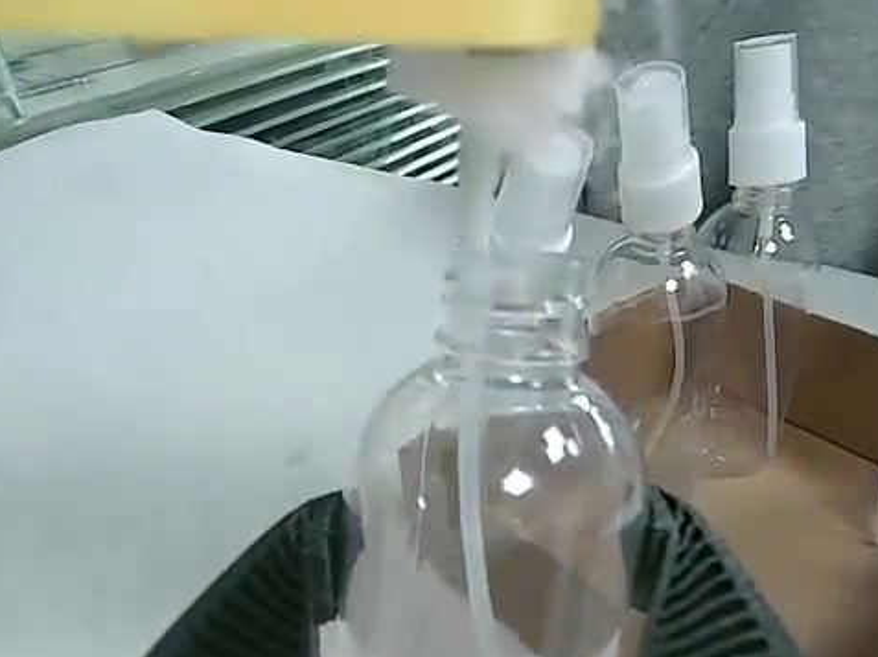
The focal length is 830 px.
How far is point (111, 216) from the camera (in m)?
0.550
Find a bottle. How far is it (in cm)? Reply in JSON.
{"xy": [761, 238], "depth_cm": 26.3}
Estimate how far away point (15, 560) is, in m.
0.290
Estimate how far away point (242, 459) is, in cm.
33.8
